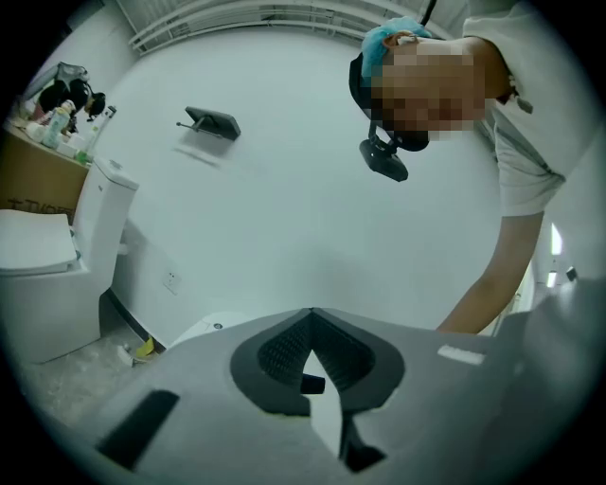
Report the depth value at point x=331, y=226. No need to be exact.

480 mm.

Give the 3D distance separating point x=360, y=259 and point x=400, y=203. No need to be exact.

284 mm.

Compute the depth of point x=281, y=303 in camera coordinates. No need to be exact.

456 mm.

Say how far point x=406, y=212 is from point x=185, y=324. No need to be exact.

1001 mm.

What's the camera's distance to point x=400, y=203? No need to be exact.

504 mm.

